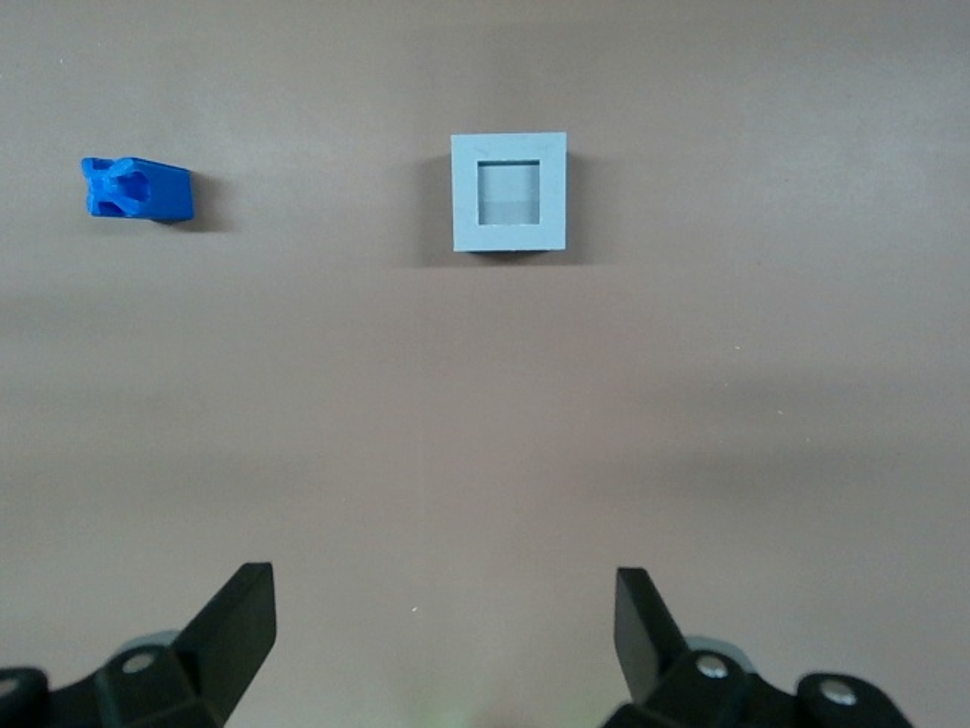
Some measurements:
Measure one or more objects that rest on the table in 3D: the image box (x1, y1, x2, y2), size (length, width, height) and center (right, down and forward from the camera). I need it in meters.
blue plastic block: [82, 158, 194, 221], [0.046, 0.045, 0.091], [-0.294, -0.148, 0.507] m

